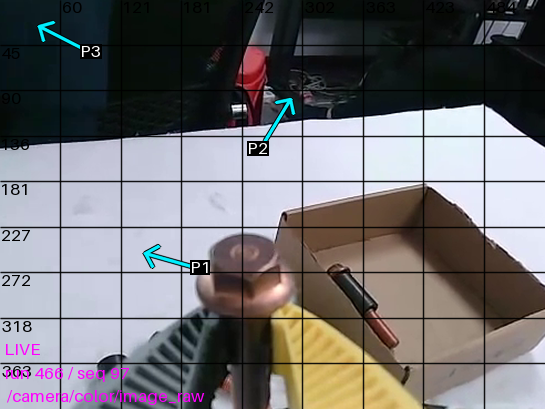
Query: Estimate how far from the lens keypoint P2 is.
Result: 2166 mm
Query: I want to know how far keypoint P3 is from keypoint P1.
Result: 315 mm
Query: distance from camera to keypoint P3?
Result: 573 mm
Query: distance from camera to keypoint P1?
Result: 448 mm
